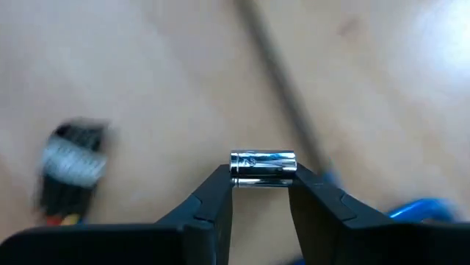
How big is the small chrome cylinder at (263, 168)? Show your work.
Physical size ≈ 2.7 cm
Edges: (230, 168), (296, 168)
Apparent size = 296 - 230 = 66 px
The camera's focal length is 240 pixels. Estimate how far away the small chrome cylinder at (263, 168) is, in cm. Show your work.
Depth = focal length × physical size / apparent size = 240 × 2.7 / 66 = 9.8 cm
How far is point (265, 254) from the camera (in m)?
0.111
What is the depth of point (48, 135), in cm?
10.8
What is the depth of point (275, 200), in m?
0.114
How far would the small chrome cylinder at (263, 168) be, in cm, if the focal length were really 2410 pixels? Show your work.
Depth = focal length × physical size / apparent size = 2410 × 2.7 / 66 = 98.6 cm
